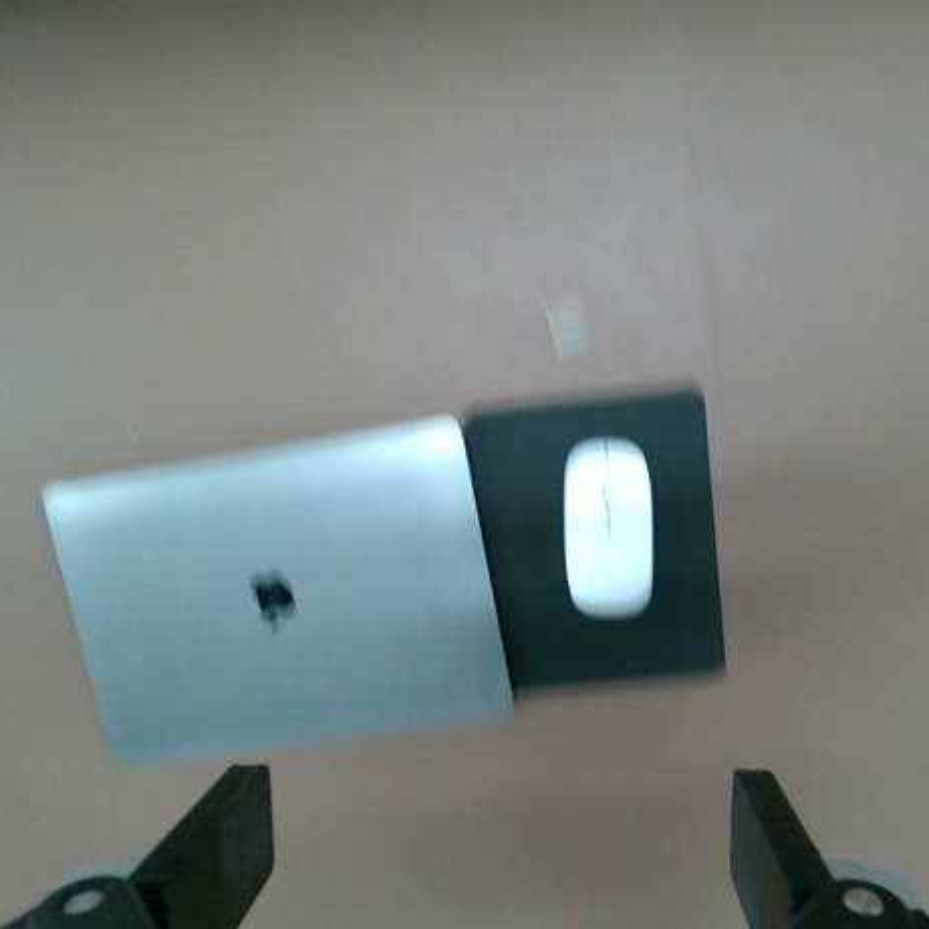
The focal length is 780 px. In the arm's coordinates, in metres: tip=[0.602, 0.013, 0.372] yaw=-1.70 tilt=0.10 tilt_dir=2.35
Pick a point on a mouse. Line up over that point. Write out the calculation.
Mouse: at (607, 468)
Going straight down, the gripper lands at: (572, 490)
Offset right in the picture ≈ 0.024 m
Offset up in the picture ≈ 0.015 m
Picture right, in the arm's axes = (cos(yaw), sin(yaw)) = (cos(-1.70), sin(-1.70)) = (-0.129, -0.992)
Picture up, in the arm's axes = (-sin(yaw), cos(yaw)) = (0.992, -0.129)
Move = offset right * picture right + offset up * picture up = 0.024 * (-0.129, -0.992) + 0.015 * (0.992, -0.129) = (0.012, -0.026) m
Target = tip + move = (0.602, 0.013) + (0.012, -0.026) = (0.614, -0.013) m
Distance to move = sqrt(0.012^2 + (-0.026)^2) = 0.029 m
Lined up to begin with (within 0.02 m)? 0.029 >= 0.02, so no
